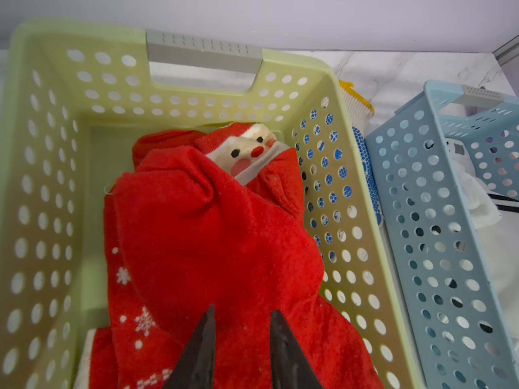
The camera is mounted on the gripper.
need to line up on the green basket at pixel x=201, y=48, how much each way
Report lengths in centimeters. Format: JSON Use signs: + is left and down.
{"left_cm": 3.0, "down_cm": -10.3}
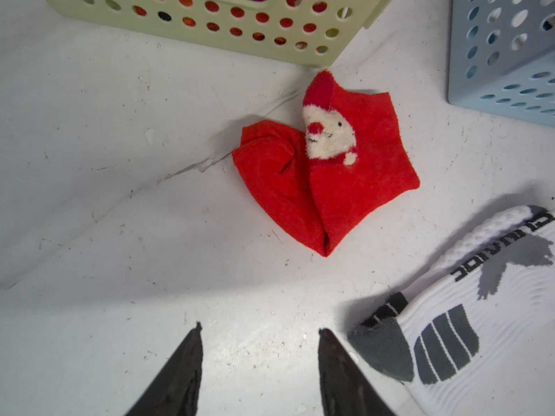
need to line up on the red sock at pixel x=326, y=172, how much each way
Report lengths in centimeters. Format: JSON Use signs: + is left and down.
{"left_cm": -4.2, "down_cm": -3.6}
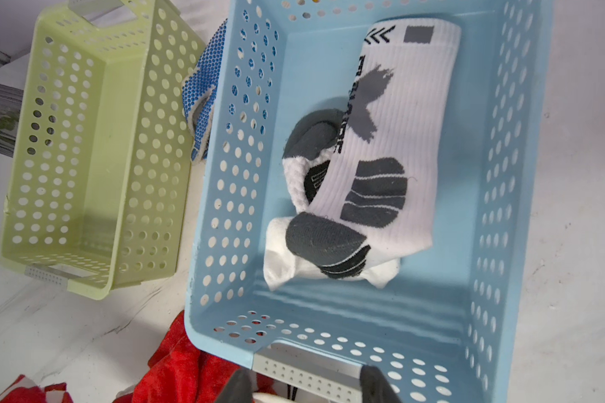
need to line up on the blue perforated plastic basket at pixel x=517, y=193, how much each way
Report lengths in centimeters. Format: JSON Count left and down as positive.
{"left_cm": -11.1, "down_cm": -3.3}
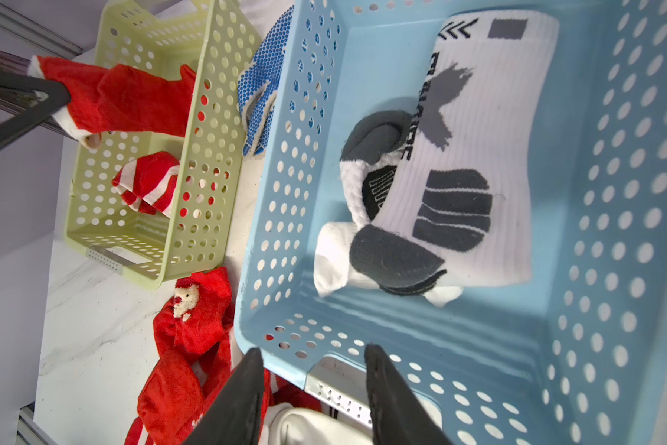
need to line up on the blue basket at pixel x=287, y=192, how much each way
Report lengths in centimeters. Format: JSON Use signs: + is left and down.
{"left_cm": 2.3, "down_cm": -1.0}
